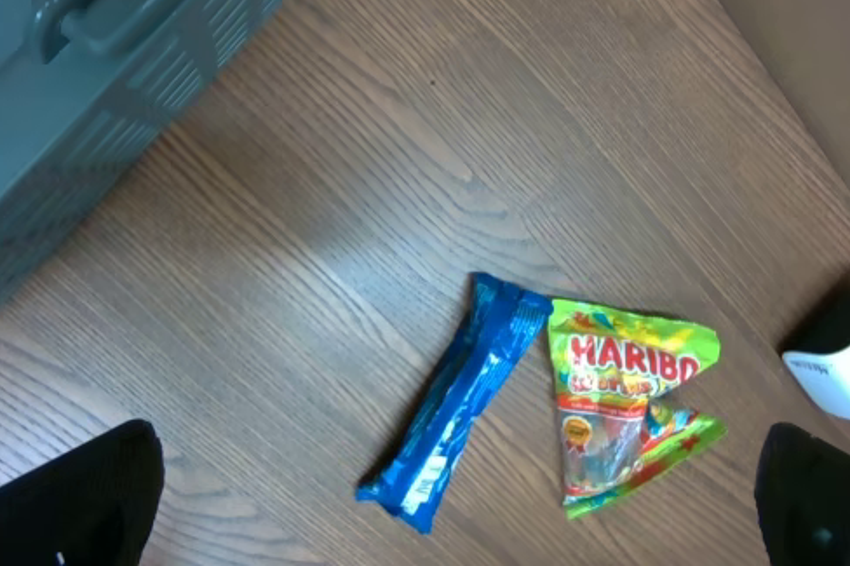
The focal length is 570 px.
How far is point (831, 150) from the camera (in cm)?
50.6
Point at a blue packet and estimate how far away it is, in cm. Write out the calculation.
Location: (509, 312)
Endpoints: (392, 513), (516, 287)
Apparent size = √((516 − 392)² + (513 − 287)²) = 258 px
Real size ≈ 18.1 cm
Distance = focal length × real size ÷ apparent size = 570 × 18.1 ÷ 258 = 40.0 cm
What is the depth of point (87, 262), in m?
0.360
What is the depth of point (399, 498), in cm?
39.4
